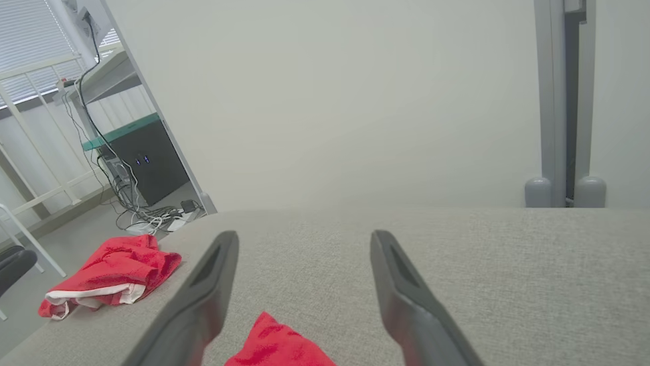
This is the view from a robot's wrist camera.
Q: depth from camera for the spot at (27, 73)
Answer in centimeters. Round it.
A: 242 cm
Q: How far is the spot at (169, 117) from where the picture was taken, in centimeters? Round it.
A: 104 cm
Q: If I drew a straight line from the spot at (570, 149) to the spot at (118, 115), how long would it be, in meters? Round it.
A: 2.98 m
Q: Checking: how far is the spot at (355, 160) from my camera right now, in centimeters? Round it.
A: 77 cm
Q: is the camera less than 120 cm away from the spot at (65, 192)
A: No
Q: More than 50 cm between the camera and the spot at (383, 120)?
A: Yes
